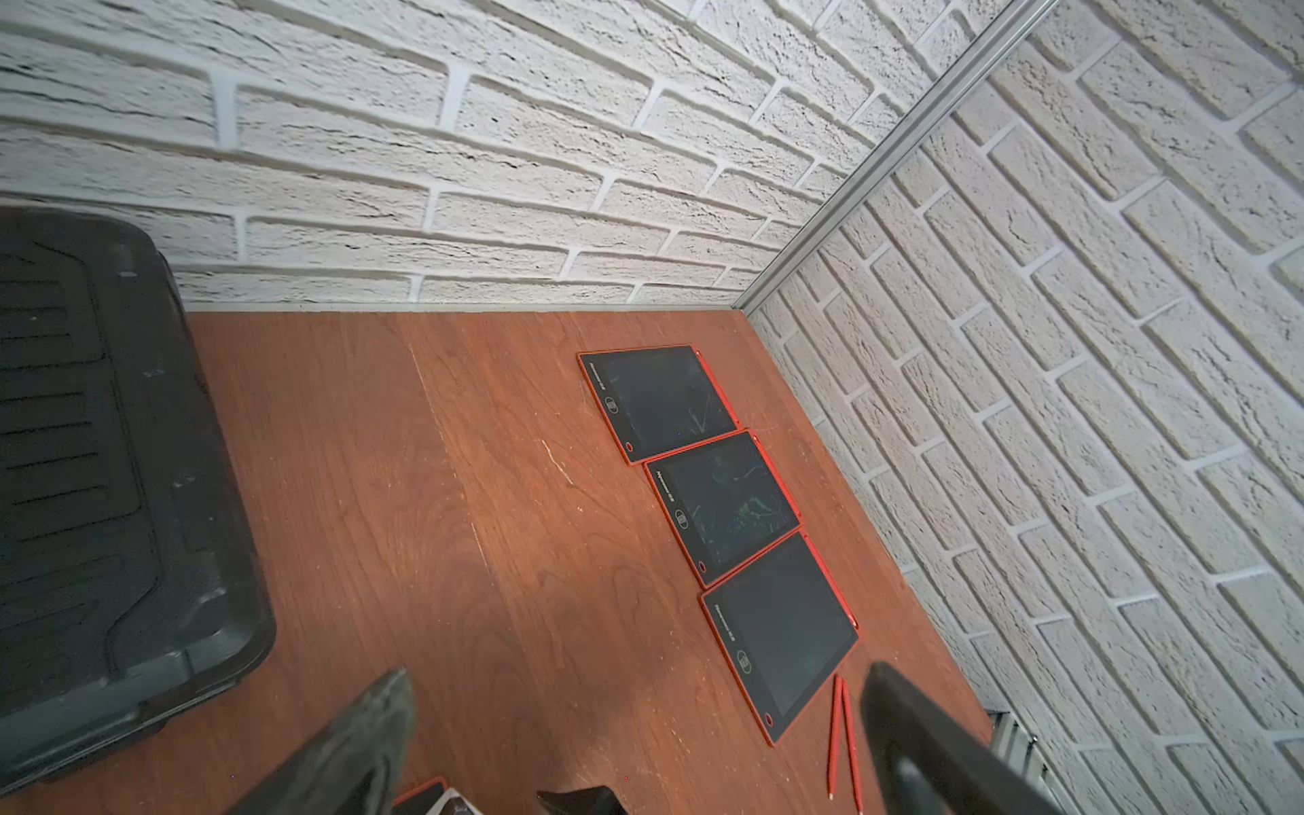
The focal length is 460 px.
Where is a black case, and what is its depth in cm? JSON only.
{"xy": [138, 623], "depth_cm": 20.5}
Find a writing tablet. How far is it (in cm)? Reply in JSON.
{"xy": [776, 609], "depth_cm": 50.8}
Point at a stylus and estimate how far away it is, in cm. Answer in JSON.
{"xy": [853, 765], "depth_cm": 46.2}
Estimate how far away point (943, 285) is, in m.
0.630
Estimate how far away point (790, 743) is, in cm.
44.0
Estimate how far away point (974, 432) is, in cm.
63.0
